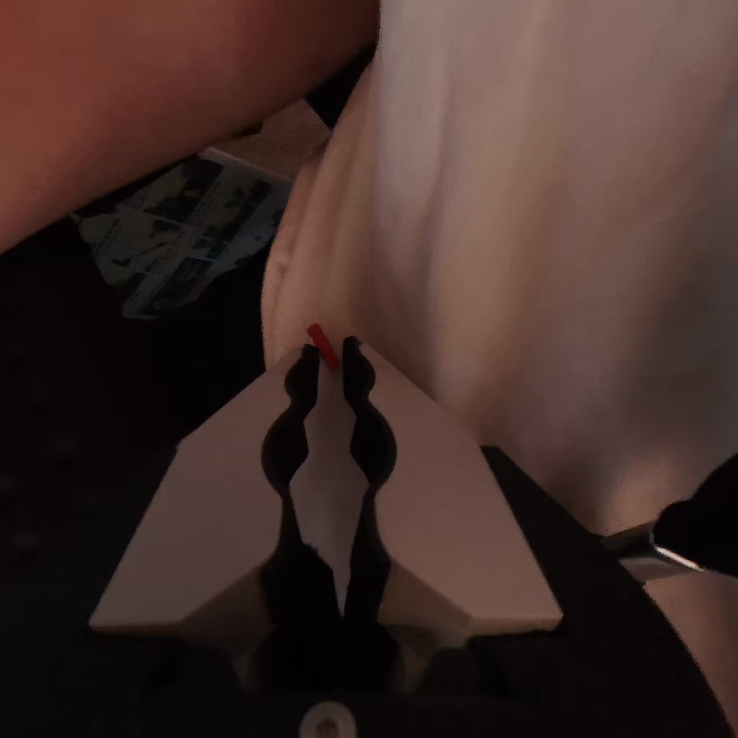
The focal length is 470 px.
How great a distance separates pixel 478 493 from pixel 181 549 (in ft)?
0.17

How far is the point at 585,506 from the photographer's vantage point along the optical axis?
10.9 cm

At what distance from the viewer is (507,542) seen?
0.08m

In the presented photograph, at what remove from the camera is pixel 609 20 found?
0.333ft

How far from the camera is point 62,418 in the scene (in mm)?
151

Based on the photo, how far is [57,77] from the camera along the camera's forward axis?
14.2cm

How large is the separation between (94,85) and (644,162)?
0.501ft

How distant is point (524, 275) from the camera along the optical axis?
0.375 feet

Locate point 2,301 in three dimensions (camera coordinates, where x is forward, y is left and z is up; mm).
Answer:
(166, 135, 23)

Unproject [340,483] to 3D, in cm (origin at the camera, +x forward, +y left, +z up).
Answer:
(14.0, 0.9, -3.7)

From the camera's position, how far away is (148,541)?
0.233 ft

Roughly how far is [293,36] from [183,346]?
12.0 centimetres

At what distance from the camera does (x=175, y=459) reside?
0.293 ft

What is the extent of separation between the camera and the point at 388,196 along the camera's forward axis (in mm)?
129

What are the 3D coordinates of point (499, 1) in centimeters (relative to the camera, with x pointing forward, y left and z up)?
(10.9, -2.7, 7.6)

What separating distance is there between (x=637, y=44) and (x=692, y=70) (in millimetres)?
11
